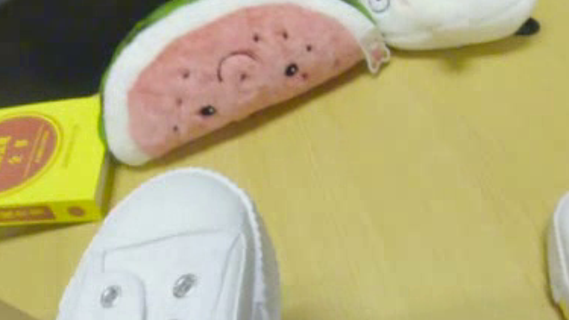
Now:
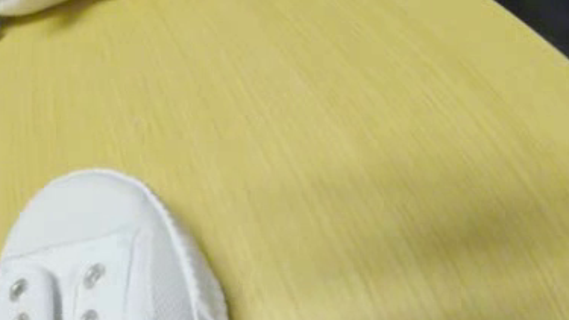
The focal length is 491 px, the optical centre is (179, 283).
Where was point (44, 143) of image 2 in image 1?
[504, 162]
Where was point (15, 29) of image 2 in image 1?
[404, 61]
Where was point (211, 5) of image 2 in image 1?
[567, 84]
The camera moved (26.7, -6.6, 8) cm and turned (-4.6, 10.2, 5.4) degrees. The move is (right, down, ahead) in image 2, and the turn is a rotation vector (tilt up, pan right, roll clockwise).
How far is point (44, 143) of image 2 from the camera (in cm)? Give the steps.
In image 1: (504, 162)
Lens distortion: too large to triangulate
Depth ~ 26.7 cm
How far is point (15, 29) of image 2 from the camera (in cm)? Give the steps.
In image 1: (404, 61)
Lens distortion: too large to triangulate
Depth ~ 34.8 cm
